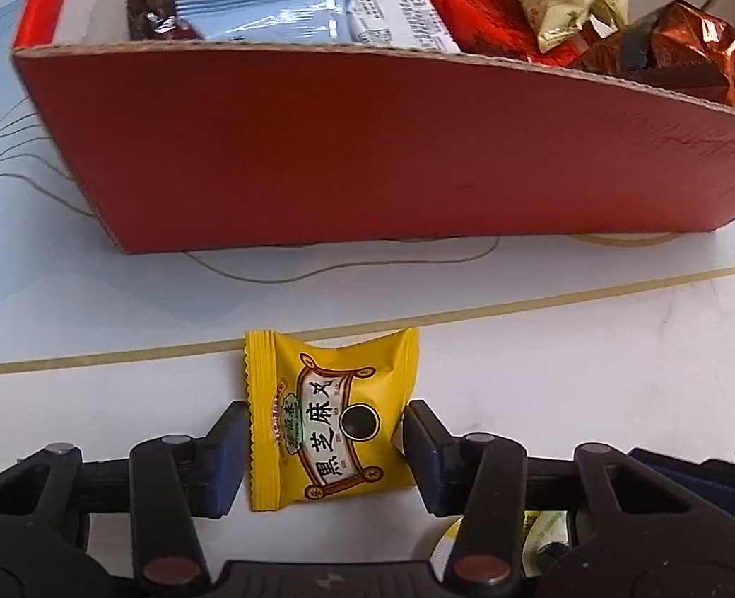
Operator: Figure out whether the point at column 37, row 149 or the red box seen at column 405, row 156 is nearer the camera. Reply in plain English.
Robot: That would be the red box seen at column 405, row 156.
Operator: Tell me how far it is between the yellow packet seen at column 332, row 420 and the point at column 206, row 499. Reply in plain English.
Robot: roughly 5.1 centimeters
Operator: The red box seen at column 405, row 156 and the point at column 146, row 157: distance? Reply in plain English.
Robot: 6.2 centimeters
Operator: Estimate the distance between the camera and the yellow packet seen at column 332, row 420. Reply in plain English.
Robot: Looks like 14.3 centimeters.
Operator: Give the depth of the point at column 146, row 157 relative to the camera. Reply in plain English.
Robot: It's 11.1 centimeters away.
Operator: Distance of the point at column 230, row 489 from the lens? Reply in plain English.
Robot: About 11.1 centimeters from the camera.
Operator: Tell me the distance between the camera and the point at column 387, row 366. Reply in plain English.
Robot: 14.8 centimeters, roughly.
